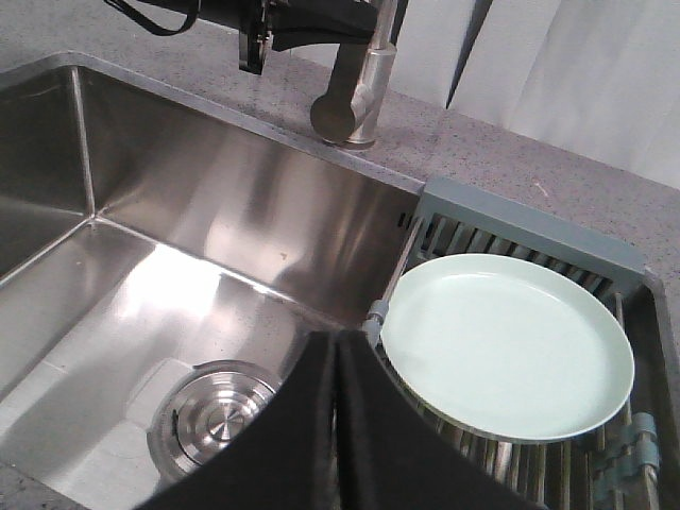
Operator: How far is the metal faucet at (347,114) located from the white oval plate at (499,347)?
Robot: Just about 219 millimetres.
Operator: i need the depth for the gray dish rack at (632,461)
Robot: 313 millimetres.
